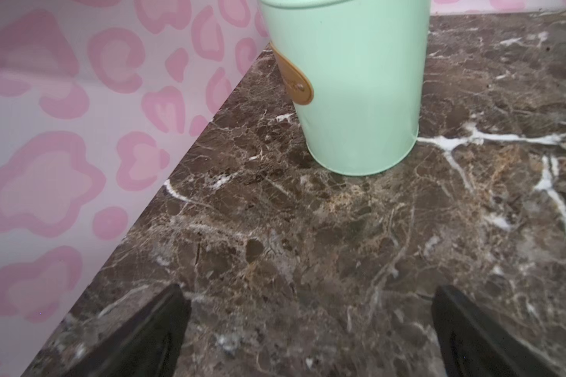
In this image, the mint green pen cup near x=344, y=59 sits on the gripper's right.
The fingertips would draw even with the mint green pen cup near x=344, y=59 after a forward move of 0.085 meters.
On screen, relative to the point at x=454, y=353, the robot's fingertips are higher.
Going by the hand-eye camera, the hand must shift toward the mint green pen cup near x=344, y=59 up.
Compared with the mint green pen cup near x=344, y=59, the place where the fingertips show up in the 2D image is lower.
